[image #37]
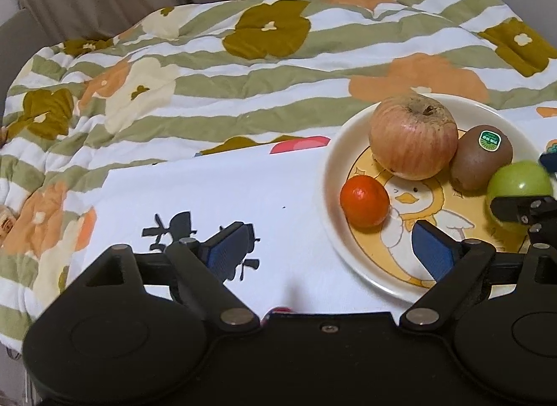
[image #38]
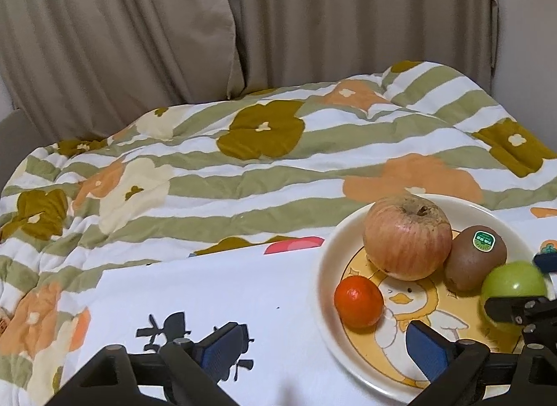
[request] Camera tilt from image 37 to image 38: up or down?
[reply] Up
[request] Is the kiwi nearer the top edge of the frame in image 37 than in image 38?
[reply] Yes
